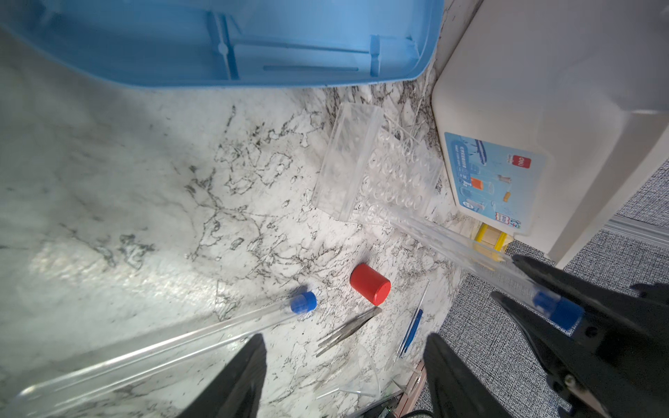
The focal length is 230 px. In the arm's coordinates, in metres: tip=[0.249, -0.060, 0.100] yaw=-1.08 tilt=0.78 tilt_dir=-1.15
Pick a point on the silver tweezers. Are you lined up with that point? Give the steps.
Silver tweezers: pixel (347, 330)
Spot straight below the gripper: (239, 244)
Error right in the picture: about 0.097 m
Error up in the picture: about -0.170 m
Picture right, in the arm's axes = (cos(yaw), sin(yaw)) = (cos(-1.08), sin(-1.08)) = (0.471, -0.882)
Picture up, in the arm's axes = (-sin(yaw), cos(yaw)) = (0.882, 0.471)
Move = error right * picture right + error up * picture up = 0.097 * (0.471, -0.882) + (-0.170) * (0.882, 0.471) = (-0.104, -0.166) m
Target = tip + move = (0.249, -0.060) + (-0.104, -0.166) = (0.145, -0.226) m
Distance to move = sqrt((-0.104)^2 + (-0.166)^2) = 0.196 m
Lined up (within 0.02 m)? 0.196 >= 0.02, so no
